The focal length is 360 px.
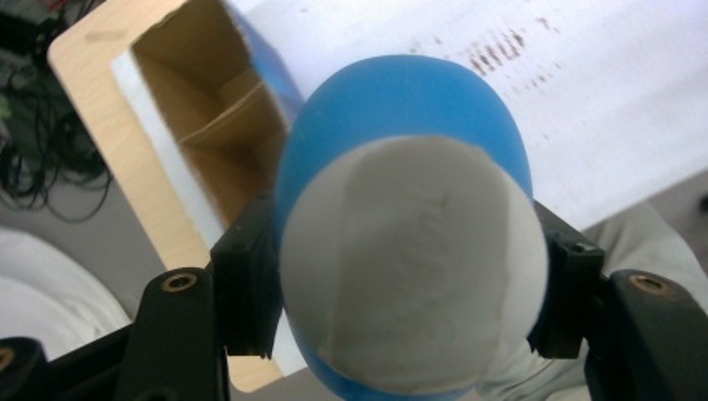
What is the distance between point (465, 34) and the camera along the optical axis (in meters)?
0.439

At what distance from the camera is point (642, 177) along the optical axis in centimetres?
42.5

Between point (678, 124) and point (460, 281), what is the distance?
510mm

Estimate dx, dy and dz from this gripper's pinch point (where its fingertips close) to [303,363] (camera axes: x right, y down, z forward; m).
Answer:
(-0.082, 0.217, 0.387)

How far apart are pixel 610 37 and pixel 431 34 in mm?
205

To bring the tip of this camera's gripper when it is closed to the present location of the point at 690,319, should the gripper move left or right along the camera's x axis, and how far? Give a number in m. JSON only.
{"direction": "right", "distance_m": 0.047}

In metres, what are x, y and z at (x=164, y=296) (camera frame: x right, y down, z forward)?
(-0.036, 0.018, 0.068)

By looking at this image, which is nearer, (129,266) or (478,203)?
(478,203)

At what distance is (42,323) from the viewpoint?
3.959 ft

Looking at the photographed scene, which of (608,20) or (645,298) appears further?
(608,20)

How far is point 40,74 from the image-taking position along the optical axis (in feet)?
3.918

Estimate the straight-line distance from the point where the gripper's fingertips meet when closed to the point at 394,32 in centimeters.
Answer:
40.2

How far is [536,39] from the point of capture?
16.85 inches

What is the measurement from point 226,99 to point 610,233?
23.32 inches

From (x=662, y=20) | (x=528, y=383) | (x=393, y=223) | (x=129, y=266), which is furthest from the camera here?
(x=129, y=266)

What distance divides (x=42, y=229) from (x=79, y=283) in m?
0.256

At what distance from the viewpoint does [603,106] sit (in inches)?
16.69

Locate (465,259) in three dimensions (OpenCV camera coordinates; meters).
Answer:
(0.019, 0.010, 0.063)

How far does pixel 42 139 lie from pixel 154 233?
1.070 meters

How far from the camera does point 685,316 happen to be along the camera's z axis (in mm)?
62

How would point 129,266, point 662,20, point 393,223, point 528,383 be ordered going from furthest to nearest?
point 129,266 > point 528,383 > point 662,20 > point 393,223

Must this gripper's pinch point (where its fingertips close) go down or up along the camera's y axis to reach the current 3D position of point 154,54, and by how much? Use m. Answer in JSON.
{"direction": "up", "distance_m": 0.152}

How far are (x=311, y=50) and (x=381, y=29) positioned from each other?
0.304 feet

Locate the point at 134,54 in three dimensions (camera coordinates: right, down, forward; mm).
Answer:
(-203, -135, 331)

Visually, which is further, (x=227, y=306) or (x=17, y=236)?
(x=17, y=236)

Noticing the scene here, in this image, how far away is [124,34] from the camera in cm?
50.7

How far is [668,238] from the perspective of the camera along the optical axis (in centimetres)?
53.9
